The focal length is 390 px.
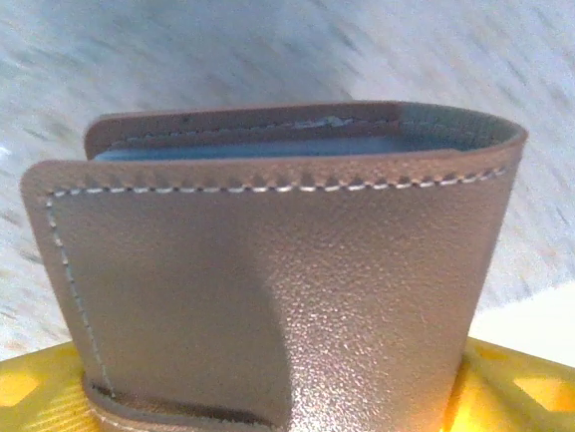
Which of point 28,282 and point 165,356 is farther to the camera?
point 28,282

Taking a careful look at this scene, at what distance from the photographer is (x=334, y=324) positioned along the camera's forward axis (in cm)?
6.3

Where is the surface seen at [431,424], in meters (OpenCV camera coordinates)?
(0.029, 0.041, 0.078)

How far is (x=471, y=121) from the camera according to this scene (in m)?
0.069

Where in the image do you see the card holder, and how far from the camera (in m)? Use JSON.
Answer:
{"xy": [284, 300], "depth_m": 0.061}

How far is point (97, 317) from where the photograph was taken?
0.063 metres

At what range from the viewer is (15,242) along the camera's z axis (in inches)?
3.96

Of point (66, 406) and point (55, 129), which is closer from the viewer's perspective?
point (66, 406)

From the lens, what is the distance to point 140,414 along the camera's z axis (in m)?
0.071

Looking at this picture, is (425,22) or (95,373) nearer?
(95,373)

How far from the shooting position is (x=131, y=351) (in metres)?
0.066

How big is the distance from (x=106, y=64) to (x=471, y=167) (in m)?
0.079

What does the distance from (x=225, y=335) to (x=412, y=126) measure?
4.9 cm

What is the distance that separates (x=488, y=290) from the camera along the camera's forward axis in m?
0.137

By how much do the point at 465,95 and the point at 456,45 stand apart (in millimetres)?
13

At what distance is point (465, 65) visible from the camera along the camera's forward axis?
0.101 m

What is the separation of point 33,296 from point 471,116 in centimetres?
12.0

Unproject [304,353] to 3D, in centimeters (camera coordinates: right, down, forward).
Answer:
(0.3, 2.3, 6.6)
